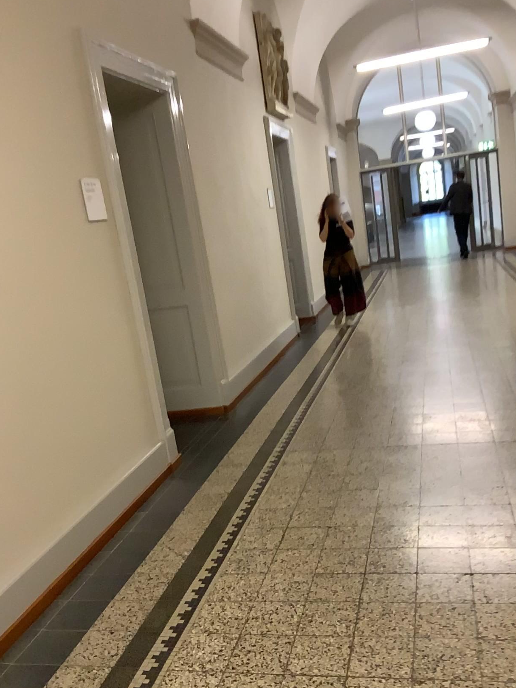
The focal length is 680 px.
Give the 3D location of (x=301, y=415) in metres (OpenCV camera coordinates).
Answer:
(0.31, 0.51, 4.78)

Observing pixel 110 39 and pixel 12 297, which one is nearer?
pixel 12 297

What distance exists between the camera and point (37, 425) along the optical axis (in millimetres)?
2917

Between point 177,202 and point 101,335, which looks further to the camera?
point 177,202

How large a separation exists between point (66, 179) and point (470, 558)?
2530 millimetres

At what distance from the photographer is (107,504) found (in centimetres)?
333

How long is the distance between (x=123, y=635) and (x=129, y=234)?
2.28 m

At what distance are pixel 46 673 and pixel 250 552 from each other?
0.97 m

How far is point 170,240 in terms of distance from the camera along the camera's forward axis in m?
4.96

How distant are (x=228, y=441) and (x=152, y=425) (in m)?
0.66

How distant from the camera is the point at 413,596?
7.97ft

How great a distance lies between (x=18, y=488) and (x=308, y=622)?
1.27 meters

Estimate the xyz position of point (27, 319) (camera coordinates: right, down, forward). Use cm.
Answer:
(-99, -10, 292)

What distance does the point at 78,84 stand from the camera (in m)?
3.58

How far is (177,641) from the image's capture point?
2.38 metres

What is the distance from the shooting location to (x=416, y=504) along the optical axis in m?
3.18

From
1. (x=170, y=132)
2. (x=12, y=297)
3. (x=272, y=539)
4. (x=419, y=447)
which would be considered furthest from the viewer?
(x=170, y=132)

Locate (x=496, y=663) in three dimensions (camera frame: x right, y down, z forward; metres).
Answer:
(0.72, 0.97, 2.03)

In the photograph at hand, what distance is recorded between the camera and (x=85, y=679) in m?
2.25

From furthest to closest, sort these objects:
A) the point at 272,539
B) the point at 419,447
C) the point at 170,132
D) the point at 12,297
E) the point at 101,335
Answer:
the point at 170,132
the point at 419,447
the point at 101,335
the point at 272,539
the point at 12,297

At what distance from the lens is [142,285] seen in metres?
4.92

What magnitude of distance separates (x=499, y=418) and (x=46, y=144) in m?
2.99

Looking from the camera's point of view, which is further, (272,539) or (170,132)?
(170,132)
